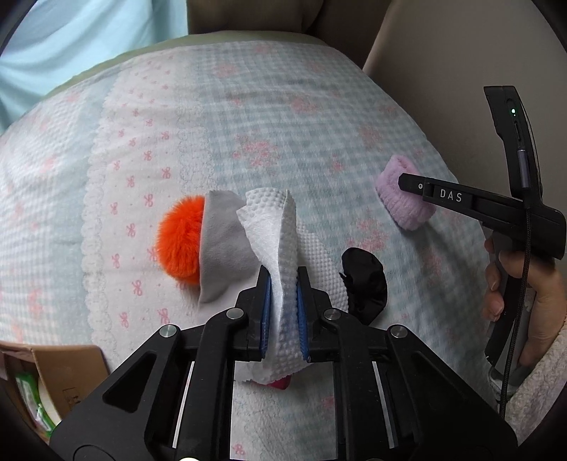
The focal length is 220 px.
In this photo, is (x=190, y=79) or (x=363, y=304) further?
(x=190, y=79)

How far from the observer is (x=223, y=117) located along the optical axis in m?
0.261

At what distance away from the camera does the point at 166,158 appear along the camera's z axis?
0.740 feet

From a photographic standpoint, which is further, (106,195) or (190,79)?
(190,79)

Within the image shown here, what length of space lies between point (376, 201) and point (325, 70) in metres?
0.294

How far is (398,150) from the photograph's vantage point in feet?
0.951

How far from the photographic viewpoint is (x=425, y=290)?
20.7 centimetres

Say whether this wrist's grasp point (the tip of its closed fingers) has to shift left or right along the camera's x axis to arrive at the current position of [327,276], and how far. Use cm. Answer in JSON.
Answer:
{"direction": "right", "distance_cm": 2.7}

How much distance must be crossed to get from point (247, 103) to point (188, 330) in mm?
292

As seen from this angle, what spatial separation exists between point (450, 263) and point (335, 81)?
35.7cm

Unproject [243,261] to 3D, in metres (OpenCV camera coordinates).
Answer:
(-0.028, 0.030, 0.146)

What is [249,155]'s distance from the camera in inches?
9.57

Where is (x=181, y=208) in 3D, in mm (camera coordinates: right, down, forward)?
(-78, -6, 154)

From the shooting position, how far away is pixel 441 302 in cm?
20.2

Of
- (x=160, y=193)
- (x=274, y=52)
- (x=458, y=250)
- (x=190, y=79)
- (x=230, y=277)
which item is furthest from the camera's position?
(x=274, y=52)

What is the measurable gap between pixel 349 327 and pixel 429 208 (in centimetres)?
18.6

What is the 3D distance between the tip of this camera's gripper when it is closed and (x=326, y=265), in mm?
29

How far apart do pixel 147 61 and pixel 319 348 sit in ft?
1.752

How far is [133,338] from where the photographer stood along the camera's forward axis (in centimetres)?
14.7

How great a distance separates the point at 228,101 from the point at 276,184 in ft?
0.512

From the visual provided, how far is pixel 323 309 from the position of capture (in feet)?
0.272

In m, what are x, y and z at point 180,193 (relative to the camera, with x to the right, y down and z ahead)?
(-0.109, -0.025, 0.213)

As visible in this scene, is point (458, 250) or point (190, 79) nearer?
point (458, 250)

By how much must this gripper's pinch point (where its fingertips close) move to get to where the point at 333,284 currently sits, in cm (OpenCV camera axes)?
(3.2, 0.8, 0.1)

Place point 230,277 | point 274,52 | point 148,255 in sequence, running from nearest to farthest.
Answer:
1. point 230,277
2. point 148,255
3. point 274,52

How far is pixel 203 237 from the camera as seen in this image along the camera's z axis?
13.9 cm

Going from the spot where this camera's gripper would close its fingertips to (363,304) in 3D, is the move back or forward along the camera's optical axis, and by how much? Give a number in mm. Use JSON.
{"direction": "forward", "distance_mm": 33}
